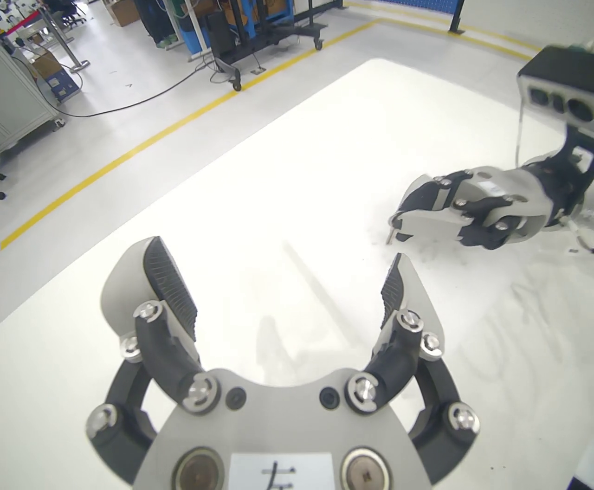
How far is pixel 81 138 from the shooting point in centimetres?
188.4

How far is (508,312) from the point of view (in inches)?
9.20

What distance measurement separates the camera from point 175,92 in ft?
6.695

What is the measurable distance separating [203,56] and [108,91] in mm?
1147

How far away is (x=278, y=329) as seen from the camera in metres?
0.252

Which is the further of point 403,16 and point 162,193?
point 403,16

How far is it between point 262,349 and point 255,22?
3.156 metres

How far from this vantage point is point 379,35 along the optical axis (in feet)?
6.870

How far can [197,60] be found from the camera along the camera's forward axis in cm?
235.5

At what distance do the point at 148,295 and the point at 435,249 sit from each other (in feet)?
1.005

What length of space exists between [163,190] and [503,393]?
168.0cm

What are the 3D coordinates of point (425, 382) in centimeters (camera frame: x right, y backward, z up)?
(5.2, -8.1, -5.2)

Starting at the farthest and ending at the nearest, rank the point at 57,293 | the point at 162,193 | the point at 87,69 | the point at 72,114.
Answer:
the point at 87,69, the point at 72,114, the point at 162,193, the point at 57,293

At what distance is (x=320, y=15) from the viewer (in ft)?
8.160

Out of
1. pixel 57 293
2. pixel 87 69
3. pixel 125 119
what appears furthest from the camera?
pixel 87 69

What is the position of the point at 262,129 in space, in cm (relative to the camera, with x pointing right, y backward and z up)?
(-5.0, -42.1, 22.2)

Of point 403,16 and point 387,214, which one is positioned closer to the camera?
point 387,214

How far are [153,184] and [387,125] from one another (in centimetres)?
154.1

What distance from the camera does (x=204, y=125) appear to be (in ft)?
5.579

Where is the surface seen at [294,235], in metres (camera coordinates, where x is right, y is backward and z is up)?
(0.008, -0.307, 0.014)

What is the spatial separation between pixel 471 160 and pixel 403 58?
2231 millimetres

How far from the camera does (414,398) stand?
21.0 cm

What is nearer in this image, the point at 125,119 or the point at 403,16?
the point at 125,119
